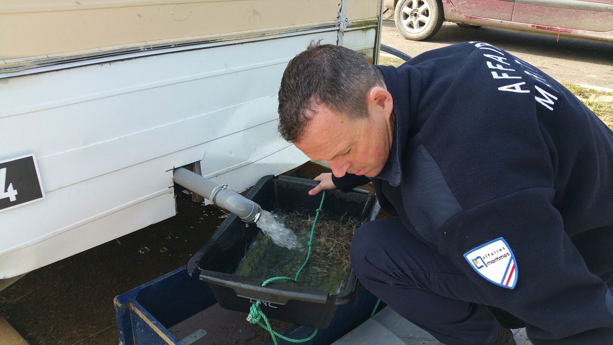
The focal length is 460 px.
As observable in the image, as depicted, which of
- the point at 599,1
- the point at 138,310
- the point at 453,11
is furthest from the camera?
the point at 453,11

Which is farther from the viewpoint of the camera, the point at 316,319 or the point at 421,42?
the point at 421,42

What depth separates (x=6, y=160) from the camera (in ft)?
4.78

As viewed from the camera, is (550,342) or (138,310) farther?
(138,310)

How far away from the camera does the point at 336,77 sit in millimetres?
1275

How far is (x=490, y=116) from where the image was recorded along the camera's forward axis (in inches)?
46.4

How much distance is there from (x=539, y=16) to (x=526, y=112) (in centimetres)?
602

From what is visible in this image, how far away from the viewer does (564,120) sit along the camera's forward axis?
1280 millimetres

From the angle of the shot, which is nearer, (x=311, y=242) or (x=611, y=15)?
(x=311, y=242)

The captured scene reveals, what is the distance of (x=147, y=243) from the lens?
2.64 metres

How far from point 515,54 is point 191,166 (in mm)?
6234

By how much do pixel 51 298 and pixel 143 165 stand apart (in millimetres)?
924

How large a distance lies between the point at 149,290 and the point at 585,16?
20.9 feet

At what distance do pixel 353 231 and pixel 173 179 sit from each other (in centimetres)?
95

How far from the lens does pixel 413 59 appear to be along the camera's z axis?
171 cm

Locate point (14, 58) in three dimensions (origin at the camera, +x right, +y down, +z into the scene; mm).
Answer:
(-911, -356, 1421)

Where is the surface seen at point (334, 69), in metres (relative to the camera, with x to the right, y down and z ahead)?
(0.08, -0.29, 1.29)

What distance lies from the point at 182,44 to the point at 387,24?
8.01 meters

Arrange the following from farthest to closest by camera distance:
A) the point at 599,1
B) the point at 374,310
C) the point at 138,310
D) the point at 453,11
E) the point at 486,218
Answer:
the point at 453,11, the point at 599,1, the point at 374,310, the point at 138,310, the point at 486,218

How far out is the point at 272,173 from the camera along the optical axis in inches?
103

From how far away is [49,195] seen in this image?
5.33 feet

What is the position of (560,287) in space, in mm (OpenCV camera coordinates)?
(647, 293, 1162)

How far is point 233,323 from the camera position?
210 cm
